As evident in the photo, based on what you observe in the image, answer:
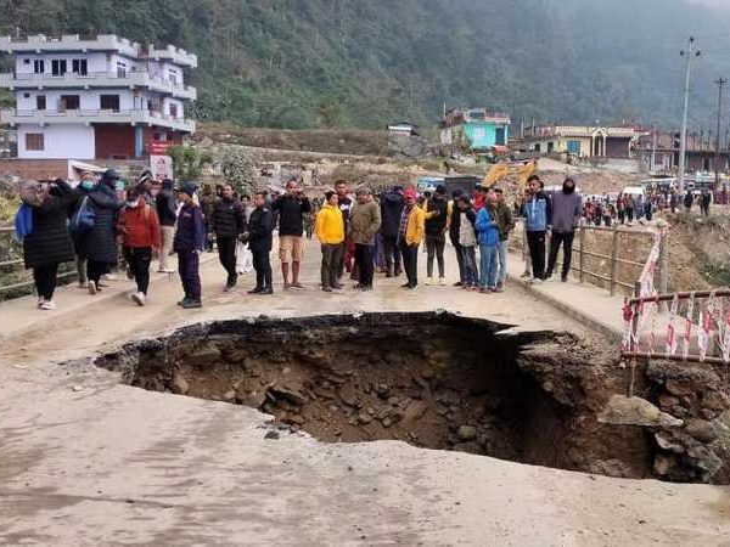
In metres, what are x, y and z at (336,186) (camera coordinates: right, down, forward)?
(-0.42, -1.30, 12.09)

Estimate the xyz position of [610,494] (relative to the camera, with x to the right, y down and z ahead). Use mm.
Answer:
(1455, 1312, 4744)

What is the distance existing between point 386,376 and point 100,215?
432 cm

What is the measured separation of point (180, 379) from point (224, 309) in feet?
5.73

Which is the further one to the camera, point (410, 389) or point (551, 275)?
point (551, 275)

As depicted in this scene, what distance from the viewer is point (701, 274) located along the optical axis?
32787 mm

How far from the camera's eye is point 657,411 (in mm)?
7334

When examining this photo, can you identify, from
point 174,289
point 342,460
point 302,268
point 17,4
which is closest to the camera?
point 342,460

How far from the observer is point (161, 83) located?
56.0 meters

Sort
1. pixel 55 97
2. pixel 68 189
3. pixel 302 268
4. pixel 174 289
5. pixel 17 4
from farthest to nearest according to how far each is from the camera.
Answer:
pixel 17 4, pixel 55 97, pixel 302 268, pixel 174 289, pixel 68 189

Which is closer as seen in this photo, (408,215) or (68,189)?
(68,189)

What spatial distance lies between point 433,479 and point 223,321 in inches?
196

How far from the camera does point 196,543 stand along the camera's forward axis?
3.75 metres

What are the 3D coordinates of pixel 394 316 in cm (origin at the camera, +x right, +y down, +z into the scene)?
(36, 52, 980)

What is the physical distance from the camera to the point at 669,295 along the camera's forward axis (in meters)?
7.19

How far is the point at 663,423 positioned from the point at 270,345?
177 inches

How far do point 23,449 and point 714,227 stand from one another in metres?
35.3

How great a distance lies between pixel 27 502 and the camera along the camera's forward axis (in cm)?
423

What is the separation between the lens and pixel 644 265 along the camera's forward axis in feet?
29.6

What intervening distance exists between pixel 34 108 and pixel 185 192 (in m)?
49.7

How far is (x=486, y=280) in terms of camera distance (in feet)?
38.9

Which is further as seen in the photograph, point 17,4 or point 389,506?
point 17,4

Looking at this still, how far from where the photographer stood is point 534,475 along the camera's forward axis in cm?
495
